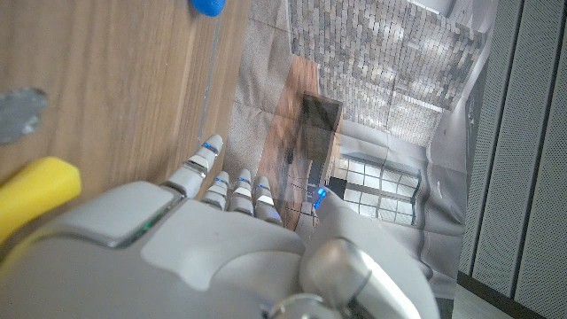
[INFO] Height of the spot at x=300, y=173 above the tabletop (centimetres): 21.6
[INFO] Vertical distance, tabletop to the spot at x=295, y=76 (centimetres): 15.4
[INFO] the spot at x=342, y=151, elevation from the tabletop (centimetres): 33.4
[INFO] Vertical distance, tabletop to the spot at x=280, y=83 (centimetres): 11.3
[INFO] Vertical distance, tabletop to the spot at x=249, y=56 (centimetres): 1.7
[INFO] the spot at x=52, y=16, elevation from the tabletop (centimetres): 0.0
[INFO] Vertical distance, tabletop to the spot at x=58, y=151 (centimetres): 0.0
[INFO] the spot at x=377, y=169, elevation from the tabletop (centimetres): 46.0
